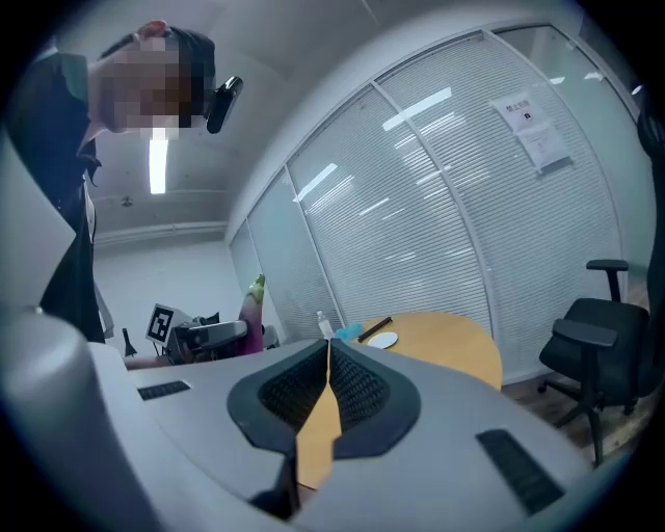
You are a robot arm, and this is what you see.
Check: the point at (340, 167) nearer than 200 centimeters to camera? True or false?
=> True.
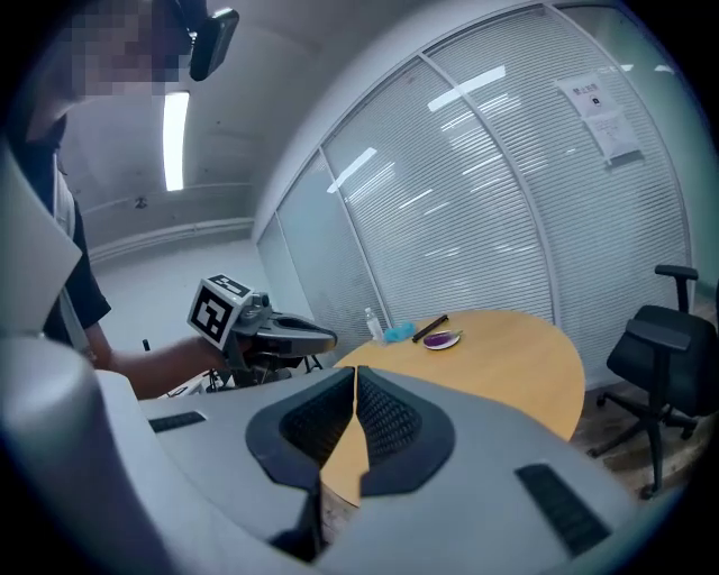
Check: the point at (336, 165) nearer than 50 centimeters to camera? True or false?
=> False.
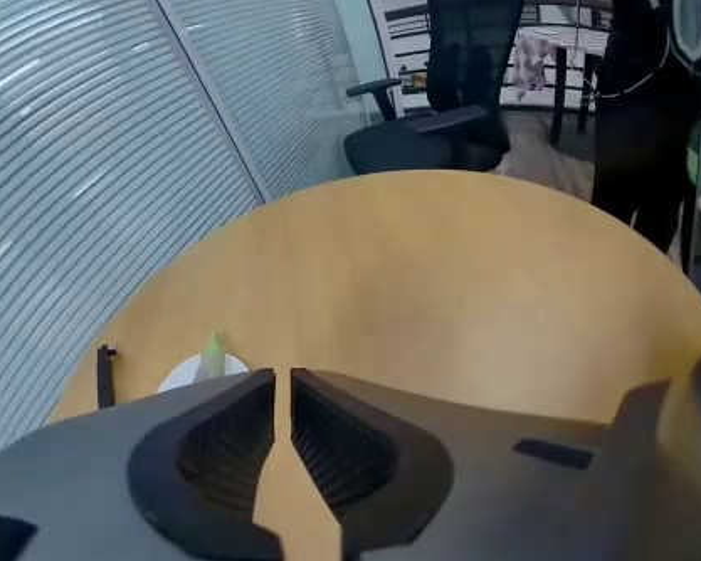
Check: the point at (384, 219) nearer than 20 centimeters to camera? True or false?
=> False.
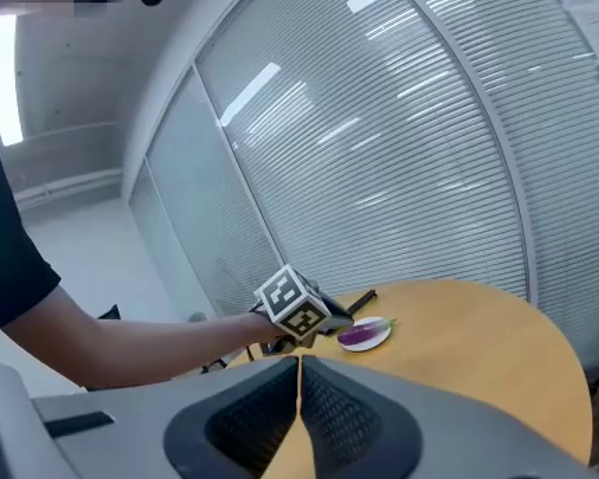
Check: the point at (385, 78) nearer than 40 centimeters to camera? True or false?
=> False.
